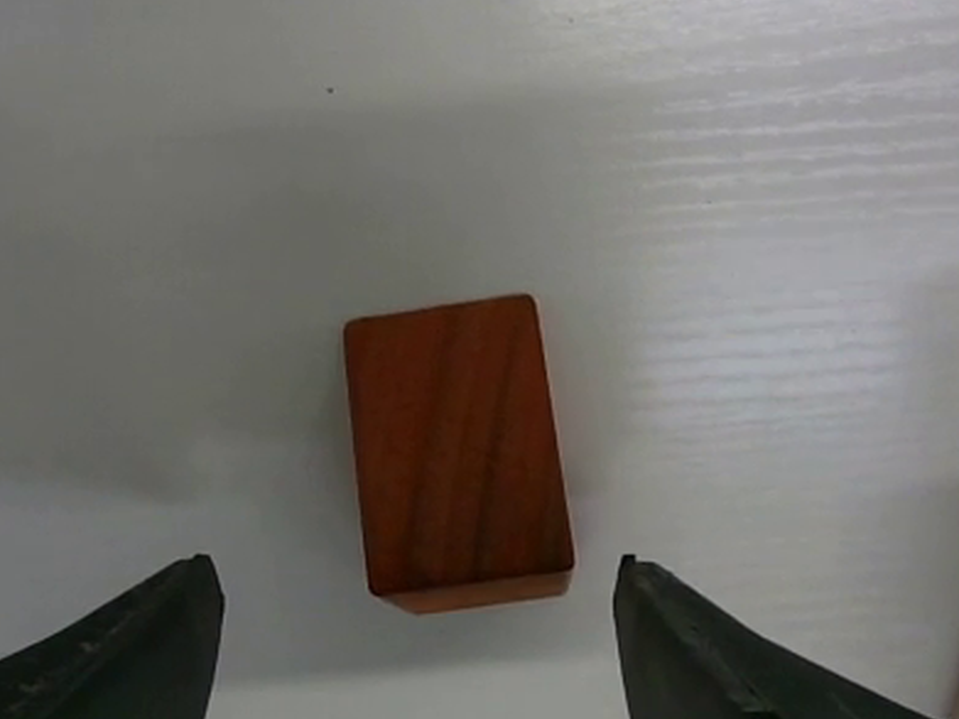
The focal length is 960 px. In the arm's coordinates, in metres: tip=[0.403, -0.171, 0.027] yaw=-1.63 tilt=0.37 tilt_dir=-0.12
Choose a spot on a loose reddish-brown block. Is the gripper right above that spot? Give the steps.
Loose reddish-brown block: at (452, 450)
Where the gripper would land: (412, 577)
Error right in the image ~ 0.007 m
Error up in the image ~ 0.022 m
Image right, in the arm's axes = (cos(yaw), sin(yaw)) = (cos(-1.63), sin(-1.63)) = (-0.059, -0.998)
Image up, in the arm's axes = (-sin(yaw), cos(yaw)) = (0.998, -0.059)
Move = error right * image right + error up * image up = 0.007 * (-0.059, -0.998) + 0.022 * (0.998, -0.059) = (0.022, -0.008) m
Goal = tip + move = (0.403, -0.171) + (0.022, -0.008) = (0.425, -0.179) m
Distance to move = sqrt(0.022**2 + (-0.008)**2) = 0.023 m
Lined up (within 0.02 m)? 0.023 >= 0.02, so no
